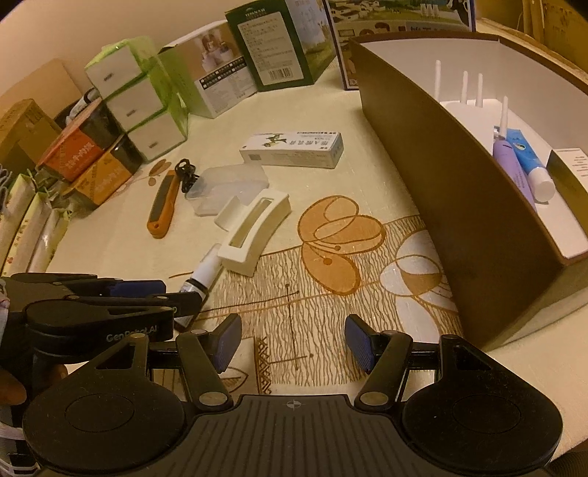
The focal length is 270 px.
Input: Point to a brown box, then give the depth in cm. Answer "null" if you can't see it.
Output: (459,205), 13.6 centimeters
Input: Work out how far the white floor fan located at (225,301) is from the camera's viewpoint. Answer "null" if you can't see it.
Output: null
